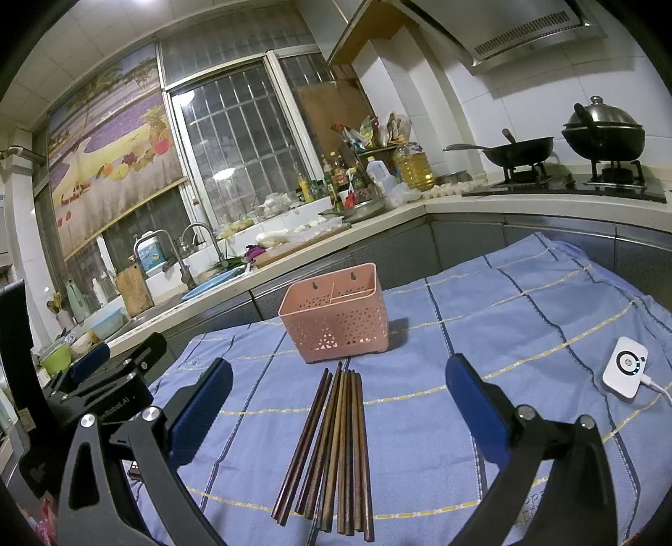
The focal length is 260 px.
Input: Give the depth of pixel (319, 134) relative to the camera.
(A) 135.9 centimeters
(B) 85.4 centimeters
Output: A
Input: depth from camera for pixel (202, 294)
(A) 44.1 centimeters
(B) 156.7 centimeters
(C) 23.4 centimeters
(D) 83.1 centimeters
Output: D
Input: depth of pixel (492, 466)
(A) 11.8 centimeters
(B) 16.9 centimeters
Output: B
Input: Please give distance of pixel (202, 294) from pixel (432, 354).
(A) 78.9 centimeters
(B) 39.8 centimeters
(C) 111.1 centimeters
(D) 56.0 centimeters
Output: A
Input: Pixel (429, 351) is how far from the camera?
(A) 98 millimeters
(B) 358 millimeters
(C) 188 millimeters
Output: B
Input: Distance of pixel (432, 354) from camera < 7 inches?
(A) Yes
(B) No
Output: B
